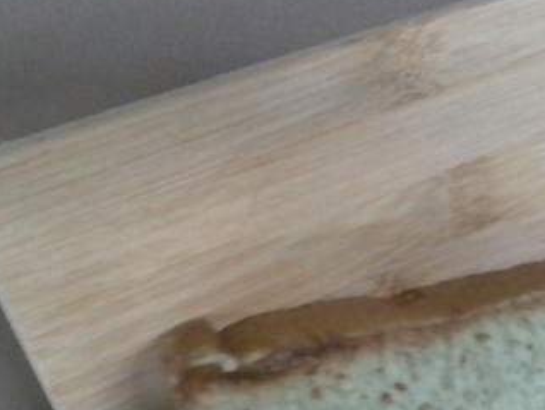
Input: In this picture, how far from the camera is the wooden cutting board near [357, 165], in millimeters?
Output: 155 mm.
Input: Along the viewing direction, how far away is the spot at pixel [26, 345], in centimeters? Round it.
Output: 14 cm.
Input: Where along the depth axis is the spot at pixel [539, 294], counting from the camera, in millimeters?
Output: 157 mm.
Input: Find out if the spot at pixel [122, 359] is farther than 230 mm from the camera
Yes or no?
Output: No.
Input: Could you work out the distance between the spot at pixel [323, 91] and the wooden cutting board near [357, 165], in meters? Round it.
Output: 0.02 m.
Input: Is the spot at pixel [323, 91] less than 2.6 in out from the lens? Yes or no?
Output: No.
